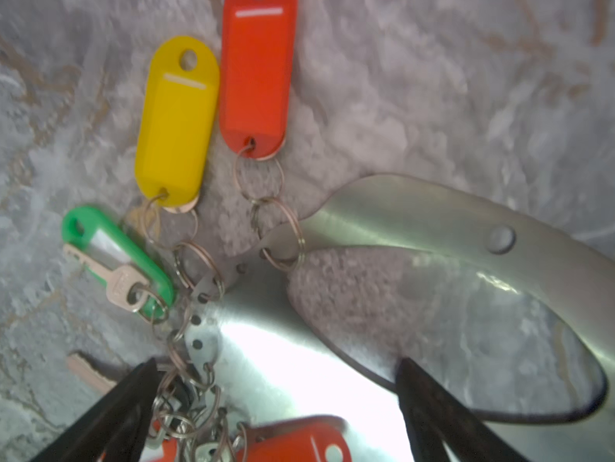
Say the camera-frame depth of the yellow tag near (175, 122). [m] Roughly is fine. approximately 0.08 meters
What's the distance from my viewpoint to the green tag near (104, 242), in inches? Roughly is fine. approximately 4 inches
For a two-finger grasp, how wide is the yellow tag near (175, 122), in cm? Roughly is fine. approximately 2 centimeters
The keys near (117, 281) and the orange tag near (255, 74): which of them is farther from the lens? the keys
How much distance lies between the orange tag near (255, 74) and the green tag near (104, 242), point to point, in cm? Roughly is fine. approximately 8 centimeters
